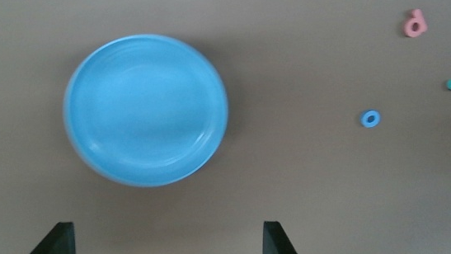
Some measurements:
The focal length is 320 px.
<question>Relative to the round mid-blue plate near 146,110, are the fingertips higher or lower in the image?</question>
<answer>In the image, the fingertips appear lower than the round mid-blue plate near 146,110.</answer>
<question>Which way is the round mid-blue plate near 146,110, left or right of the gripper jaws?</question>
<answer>Hmm, left.</answer>
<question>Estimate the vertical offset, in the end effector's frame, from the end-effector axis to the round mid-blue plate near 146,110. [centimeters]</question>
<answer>Shift 3.7 centimeters up.</answer>
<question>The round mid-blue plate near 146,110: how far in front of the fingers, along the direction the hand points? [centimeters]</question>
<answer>25.3 centimeters along the approach axis.</answer>
